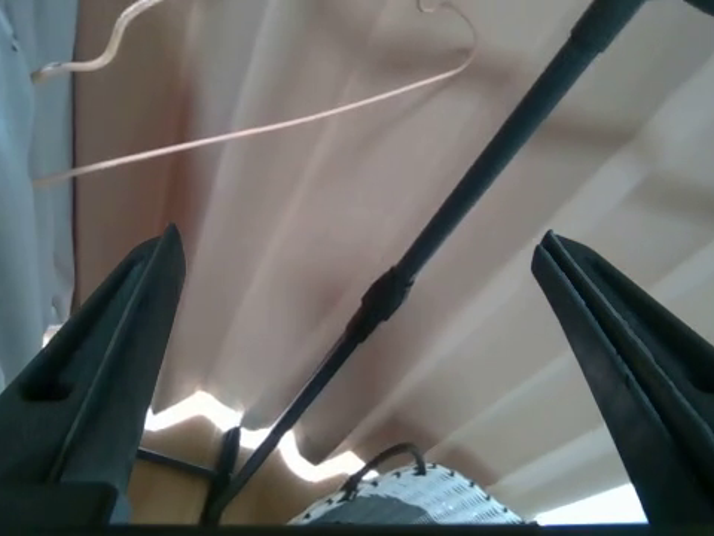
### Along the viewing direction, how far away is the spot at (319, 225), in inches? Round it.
28

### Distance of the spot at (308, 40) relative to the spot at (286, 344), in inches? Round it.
23

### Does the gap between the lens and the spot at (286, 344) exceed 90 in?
Nope.

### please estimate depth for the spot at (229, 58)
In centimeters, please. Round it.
53

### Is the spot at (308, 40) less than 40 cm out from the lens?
Nope.

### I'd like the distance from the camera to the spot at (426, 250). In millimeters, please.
397

